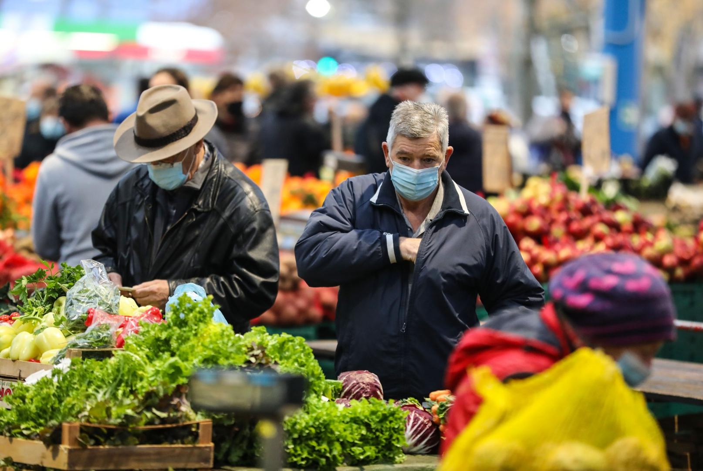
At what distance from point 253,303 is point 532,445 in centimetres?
507

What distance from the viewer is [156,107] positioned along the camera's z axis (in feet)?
30.4

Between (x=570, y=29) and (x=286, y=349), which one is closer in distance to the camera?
(x=286, y=349)

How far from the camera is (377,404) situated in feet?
23.2

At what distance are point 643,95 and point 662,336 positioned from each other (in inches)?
1767

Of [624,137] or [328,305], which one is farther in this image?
[624,137]

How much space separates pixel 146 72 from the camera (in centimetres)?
6562

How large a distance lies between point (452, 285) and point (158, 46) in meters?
59.0

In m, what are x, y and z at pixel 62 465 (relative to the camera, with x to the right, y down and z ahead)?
(-0.92, 0.73, 6.08)

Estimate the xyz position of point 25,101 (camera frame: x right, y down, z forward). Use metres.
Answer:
(-3.07, -1.26, 17.92)

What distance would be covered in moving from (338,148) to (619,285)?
21148 millimetres

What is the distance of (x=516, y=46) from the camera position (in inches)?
2785

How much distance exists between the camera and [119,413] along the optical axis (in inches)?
244

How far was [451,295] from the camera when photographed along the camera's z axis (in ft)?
26.5

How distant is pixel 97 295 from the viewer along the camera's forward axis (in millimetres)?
7926

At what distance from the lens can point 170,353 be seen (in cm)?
678

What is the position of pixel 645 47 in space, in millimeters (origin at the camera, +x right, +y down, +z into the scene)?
(7508, -4803, 48719)

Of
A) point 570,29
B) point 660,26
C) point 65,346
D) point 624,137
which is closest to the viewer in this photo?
point 65,346

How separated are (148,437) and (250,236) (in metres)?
3.01

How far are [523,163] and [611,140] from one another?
321 cm

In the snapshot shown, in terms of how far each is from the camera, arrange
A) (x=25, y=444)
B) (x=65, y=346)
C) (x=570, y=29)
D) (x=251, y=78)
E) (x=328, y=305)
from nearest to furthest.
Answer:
(x=25, y=444)
(x=65, y=346)
(x=328, y=305)
(x=251, y=78)
(x=570, y=29)

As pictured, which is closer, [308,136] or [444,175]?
[444,175]

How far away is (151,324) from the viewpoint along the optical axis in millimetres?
7020
